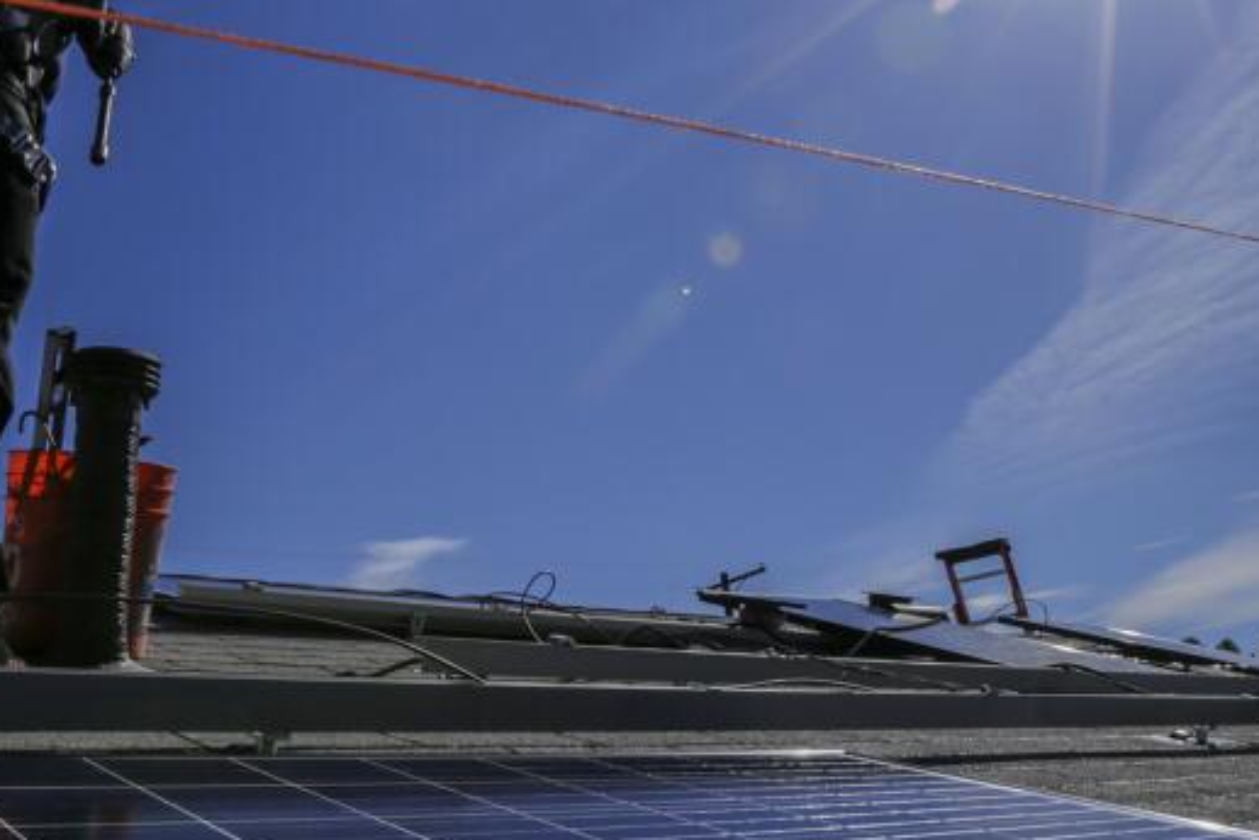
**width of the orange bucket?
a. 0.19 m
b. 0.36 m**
b

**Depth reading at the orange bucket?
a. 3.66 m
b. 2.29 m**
a

